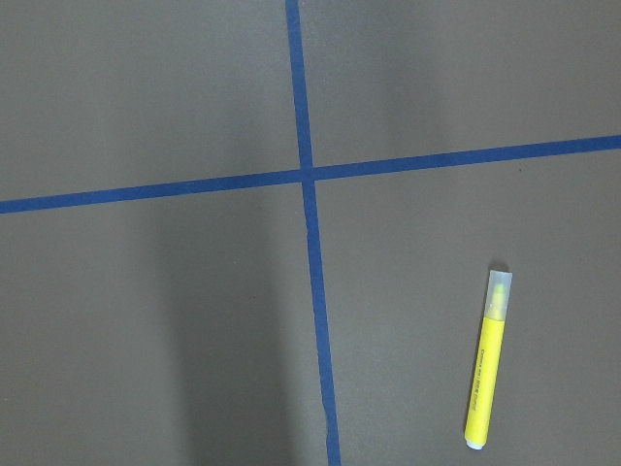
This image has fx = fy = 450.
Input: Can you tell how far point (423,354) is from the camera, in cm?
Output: 34.7 cm
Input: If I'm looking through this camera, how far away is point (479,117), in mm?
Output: 338 mm
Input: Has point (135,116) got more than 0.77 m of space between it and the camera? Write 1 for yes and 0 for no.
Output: 0
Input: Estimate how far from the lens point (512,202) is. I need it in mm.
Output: 338 mm
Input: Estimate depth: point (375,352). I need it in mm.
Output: 349 mm
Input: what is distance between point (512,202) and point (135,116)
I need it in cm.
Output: 30.0 cm
